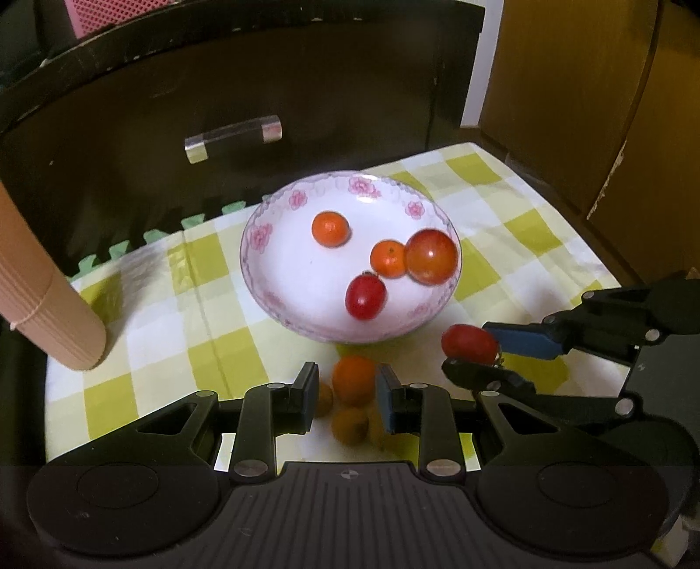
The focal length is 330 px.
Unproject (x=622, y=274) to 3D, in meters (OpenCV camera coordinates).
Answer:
(0.617, -0.050, 0.550)

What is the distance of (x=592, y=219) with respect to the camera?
600 millimetres

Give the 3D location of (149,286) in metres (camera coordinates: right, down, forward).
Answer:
(-0.186, -0.010, 0.263)

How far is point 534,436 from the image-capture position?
0.219ft

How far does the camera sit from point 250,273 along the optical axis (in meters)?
0.241

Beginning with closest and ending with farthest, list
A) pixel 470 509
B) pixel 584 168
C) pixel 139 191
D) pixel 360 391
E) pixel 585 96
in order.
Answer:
pixel 470 509 → pixel 360 391 → pixel 139 191 → pixel 585 96 → pixel 584 168

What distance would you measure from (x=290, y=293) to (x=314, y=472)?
0.203 meters

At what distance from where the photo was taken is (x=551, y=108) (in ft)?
1.925

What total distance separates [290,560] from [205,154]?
29.6 cm

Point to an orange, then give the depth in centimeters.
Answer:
(353, 379), 20.7 centimeters

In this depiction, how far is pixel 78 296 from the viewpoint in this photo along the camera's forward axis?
0.629 feet

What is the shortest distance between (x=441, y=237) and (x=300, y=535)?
22.0 centimetres

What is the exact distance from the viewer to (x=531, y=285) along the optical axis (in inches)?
11.02

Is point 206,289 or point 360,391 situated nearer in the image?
point 360,391

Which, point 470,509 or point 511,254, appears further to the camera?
point 511,254

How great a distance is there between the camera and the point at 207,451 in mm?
75

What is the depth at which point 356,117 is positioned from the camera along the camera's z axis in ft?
0.991

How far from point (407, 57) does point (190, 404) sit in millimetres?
340
